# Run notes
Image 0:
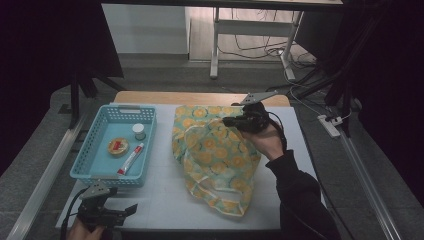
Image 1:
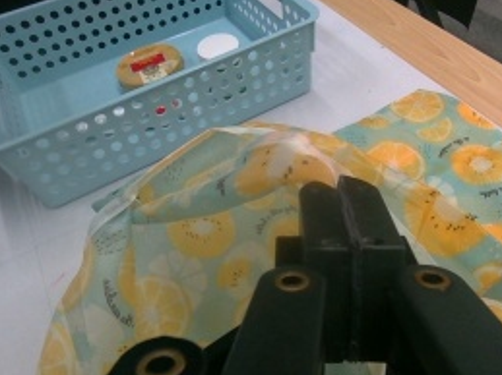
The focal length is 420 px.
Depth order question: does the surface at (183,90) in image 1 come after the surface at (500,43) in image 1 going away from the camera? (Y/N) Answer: N
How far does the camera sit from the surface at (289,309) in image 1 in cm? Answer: 6.4 centimetres
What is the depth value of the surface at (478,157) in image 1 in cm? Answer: 33.0 centimetres
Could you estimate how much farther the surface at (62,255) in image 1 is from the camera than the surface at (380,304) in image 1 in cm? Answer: 26.9 centimetres
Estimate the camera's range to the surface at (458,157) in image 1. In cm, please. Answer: 33.5 centimetres
